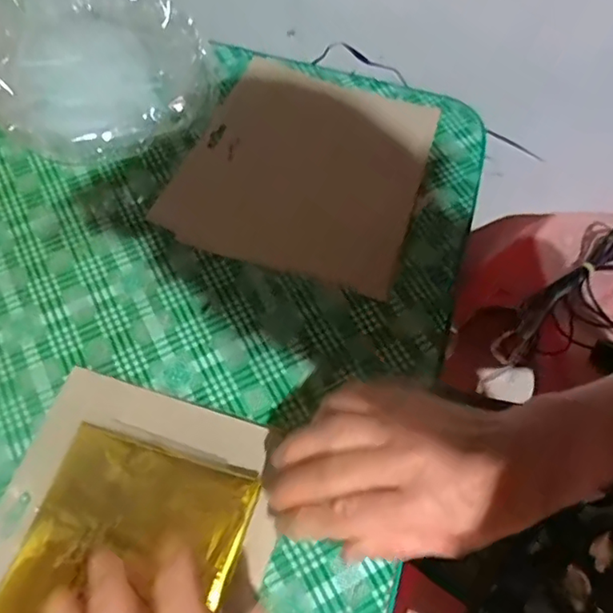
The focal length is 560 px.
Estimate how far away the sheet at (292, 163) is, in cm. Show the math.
Edges: (154, 203), (395, 274)
Real size ≈ 20.8 cm
Size in the image = √((395 - 154)² + (274 - 203)²) = 251 px
Depth = focal length × real size / size in the image = 560 × 20.8 / 251 = 46.4 cm
